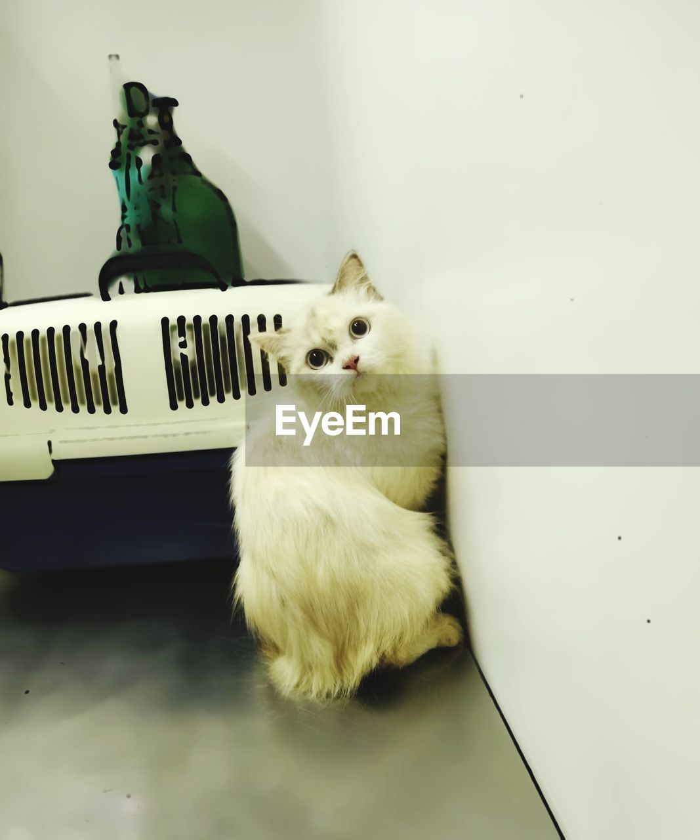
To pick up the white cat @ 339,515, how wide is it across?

The width across the white cat @ 339,515 works out to 15.4 cm.

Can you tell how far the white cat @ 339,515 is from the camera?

Along the camera's viewing axis, the white cat @ 339,515 is 59.3 cm out.

